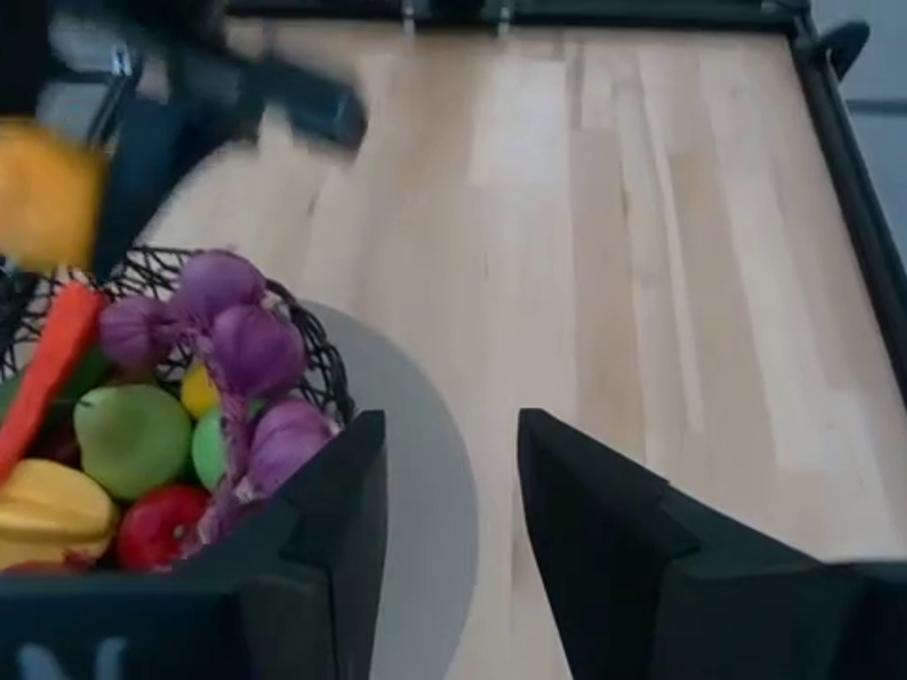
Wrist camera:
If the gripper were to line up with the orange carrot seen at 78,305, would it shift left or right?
Left
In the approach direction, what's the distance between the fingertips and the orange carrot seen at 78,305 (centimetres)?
~23.1 centimetres
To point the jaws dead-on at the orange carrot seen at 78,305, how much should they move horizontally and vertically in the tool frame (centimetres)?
19.0 centimetres to the left, 4.7 centimetres down
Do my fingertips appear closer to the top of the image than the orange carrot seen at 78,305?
No
